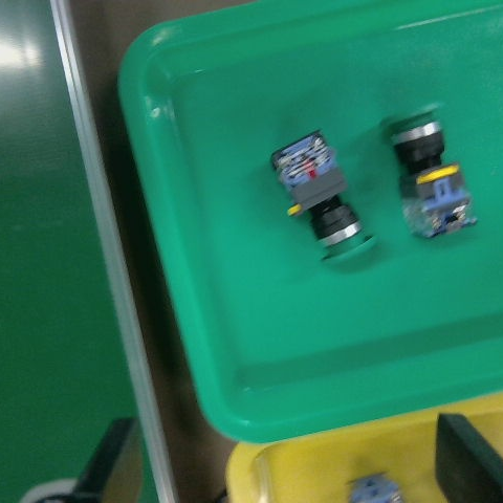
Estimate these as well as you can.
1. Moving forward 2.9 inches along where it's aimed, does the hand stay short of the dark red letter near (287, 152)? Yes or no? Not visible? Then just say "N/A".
N/A
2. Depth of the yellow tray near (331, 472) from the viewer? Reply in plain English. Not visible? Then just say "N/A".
From the lens, the yellow tray near (331, 472) is about 13.4 inches away.
